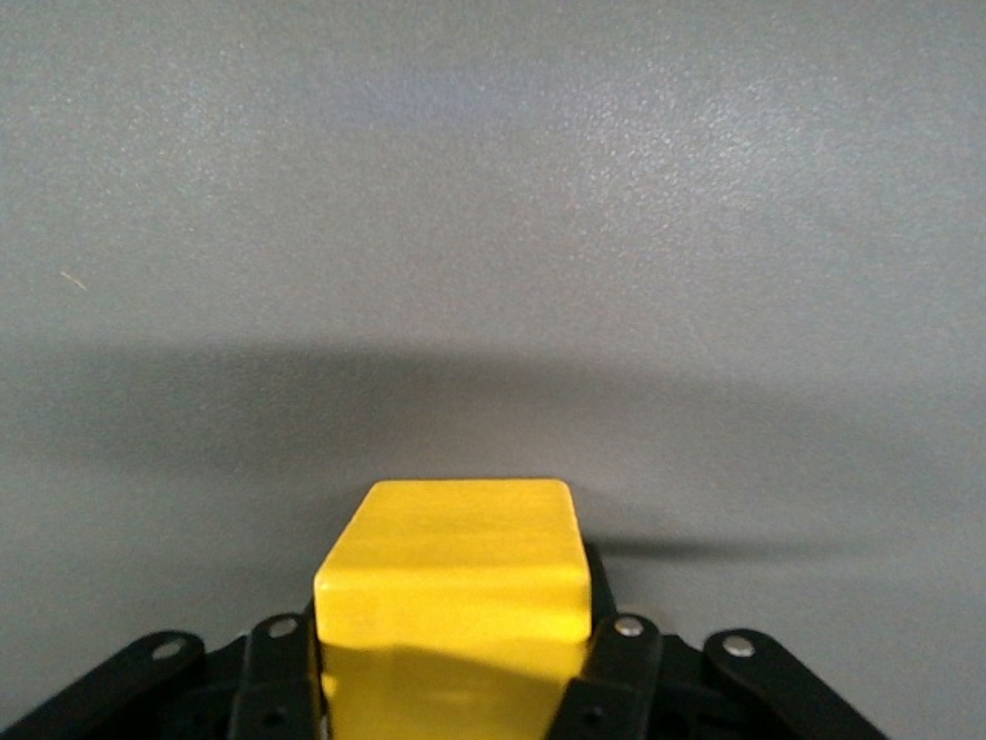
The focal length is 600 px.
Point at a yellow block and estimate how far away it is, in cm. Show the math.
Pixel: (453, 617)
Opposite edges: (316, 609), (589, 609)
Apparent span = 589 − 316 = 273 px
Actual span ≈ 4.8 cm
Distance = focal length × actual span ÷ apparent span = 600 × 4.8 ÷ 273 = 10.5 cm
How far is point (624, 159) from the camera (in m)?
0.140
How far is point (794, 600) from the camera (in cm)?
15.8
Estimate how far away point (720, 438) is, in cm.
15.1
